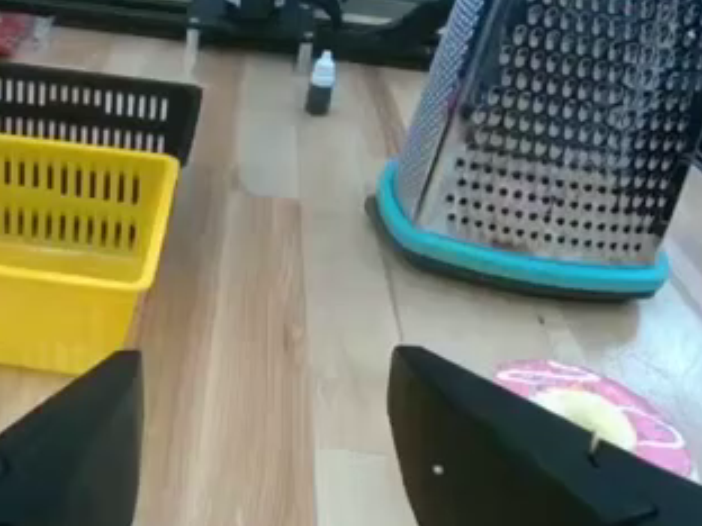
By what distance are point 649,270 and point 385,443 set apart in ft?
0.641

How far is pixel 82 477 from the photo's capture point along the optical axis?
0.217ft

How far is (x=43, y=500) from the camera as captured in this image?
0.058m

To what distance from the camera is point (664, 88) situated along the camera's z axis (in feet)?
1.197

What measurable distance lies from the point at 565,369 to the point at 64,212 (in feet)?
0.774

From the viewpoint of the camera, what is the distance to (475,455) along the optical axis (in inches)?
3.34

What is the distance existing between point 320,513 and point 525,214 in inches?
7.85

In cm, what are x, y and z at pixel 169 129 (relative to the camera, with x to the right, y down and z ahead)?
(-11.2, -8.3, 43.6)

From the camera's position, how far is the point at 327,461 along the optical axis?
280 mm

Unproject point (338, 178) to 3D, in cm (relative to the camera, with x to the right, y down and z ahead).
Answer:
(-1.0, -5.6, 49.0)

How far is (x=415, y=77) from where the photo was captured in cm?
70.6

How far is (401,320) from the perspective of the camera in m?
0.370

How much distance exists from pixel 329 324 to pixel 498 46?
0.152 metres

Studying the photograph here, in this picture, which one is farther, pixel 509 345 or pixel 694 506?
pixel 509 345

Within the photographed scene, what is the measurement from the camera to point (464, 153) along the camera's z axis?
37.7 cm

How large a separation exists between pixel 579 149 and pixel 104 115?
0.266 m

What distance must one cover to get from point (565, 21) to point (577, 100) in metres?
0.038

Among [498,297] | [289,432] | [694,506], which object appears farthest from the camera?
[498,297]

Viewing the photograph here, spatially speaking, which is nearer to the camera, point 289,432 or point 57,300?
point 57,300

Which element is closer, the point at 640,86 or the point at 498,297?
the point at 640,86

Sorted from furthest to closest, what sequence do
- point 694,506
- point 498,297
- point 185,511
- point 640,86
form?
point 498,297
point 640,86
point 185,511
point 694,506

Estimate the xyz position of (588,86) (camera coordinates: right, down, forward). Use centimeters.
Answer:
(10.7, -8.2, 36.2)

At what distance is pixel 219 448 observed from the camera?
27.3 centimetres
